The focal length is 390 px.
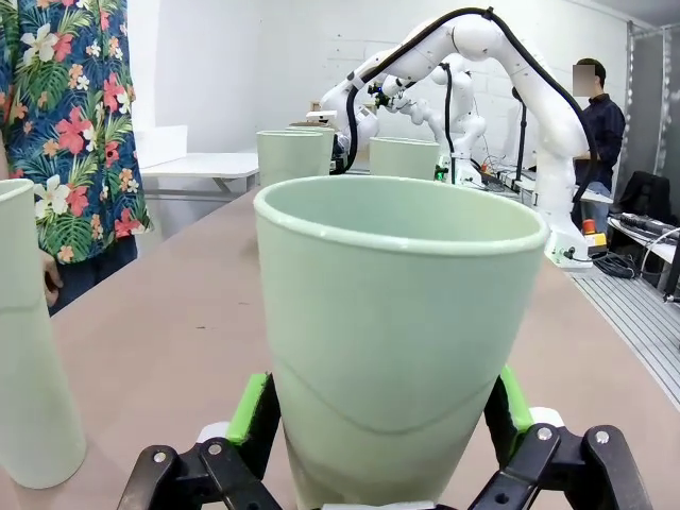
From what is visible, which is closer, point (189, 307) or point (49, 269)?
point (189, 307)

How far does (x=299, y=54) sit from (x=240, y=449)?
3.849 meters

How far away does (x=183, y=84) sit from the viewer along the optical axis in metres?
2.030

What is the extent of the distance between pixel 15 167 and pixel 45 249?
0.162 m

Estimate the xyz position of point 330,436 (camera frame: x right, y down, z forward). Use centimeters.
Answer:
(-0.3, 4.4, 9.0)

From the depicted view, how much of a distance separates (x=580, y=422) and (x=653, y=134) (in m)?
3.790

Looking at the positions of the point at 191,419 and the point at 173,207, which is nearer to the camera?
the point at 191,419

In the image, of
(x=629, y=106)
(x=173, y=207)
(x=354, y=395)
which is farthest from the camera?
(x=629, y=106)

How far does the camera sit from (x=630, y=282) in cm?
85.8

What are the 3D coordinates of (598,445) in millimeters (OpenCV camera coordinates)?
(67, 48, 76)

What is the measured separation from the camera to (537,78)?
758 mm

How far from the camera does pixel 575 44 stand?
280.5cm

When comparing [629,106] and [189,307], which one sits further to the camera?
[629,106]

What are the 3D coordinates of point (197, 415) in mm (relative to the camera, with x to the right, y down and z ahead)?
(-98, 105, 234)

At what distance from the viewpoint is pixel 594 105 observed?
196.3cm

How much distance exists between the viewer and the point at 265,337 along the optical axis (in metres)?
0.332

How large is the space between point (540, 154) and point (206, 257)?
846mm

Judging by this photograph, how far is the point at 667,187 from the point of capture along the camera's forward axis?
6.348 feet

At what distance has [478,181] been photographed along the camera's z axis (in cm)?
204.3

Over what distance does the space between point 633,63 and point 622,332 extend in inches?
147.67

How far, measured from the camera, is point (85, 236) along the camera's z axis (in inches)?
23.77

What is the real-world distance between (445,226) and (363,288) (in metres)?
0.064

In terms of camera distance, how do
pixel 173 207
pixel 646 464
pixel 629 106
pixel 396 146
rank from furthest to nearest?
pixel 629 106
pixel 173 207
pixel 396 146
pixel 646 464
